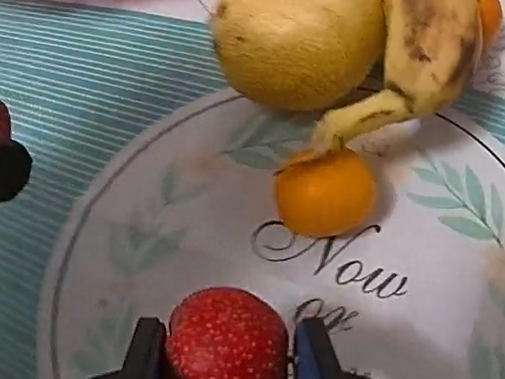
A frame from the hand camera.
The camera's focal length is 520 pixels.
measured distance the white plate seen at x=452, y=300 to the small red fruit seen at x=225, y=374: 10.4 cm
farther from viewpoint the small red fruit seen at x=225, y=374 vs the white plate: The white plate
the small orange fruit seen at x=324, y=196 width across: 3.4 cm
